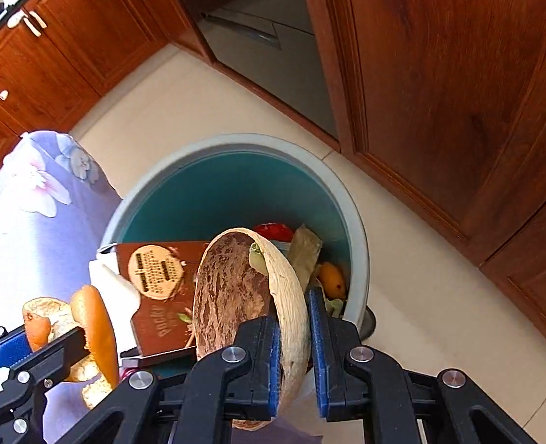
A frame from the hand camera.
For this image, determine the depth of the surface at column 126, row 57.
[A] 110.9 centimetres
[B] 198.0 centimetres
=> A
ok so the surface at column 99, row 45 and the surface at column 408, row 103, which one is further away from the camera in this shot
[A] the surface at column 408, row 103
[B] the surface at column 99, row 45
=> B
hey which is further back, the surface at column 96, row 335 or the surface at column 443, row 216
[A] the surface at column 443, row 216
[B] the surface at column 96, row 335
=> A
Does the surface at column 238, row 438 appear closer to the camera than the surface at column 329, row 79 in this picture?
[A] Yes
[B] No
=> A
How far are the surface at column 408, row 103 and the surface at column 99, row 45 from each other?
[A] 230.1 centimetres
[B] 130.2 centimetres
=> B
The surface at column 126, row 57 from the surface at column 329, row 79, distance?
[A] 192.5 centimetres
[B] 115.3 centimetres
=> B
